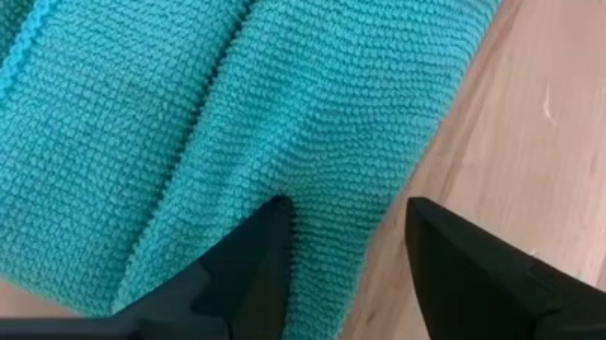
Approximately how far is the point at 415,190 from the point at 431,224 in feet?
0.108

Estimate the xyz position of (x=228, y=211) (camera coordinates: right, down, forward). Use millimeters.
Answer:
(-16, 9, 106)

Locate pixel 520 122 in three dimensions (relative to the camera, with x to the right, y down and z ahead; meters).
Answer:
(0.057, -0.012, 0.126)

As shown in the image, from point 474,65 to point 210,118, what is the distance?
0.070m

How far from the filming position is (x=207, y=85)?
0.110m

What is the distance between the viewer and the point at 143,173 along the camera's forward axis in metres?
0.108

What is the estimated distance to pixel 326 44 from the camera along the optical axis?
0.106 metres

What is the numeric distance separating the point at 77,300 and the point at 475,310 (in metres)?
0.084

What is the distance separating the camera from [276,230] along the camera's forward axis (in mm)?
89

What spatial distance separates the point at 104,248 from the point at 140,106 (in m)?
0.033

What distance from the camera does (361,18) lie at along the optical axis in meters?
0.105

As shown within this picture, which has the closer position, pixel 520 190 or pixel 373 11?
pixel 373 11

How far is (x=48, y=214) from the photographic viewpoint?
0.352ft

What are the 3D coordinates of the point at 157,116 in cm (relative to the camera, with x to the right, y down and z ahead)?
(-3.2, -1.2, 10.8)

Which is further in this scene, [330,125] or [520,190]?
[520,190]

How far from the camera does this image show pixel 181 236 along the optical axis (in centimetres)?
10.7

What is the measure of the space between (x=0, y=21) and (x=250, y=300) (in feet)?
0.308

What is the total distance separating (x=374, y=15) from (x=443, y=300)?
2.36 inches

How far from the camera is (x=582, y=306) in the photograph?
6.1 centimetres

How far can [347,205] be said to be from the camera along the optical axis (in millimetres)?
107
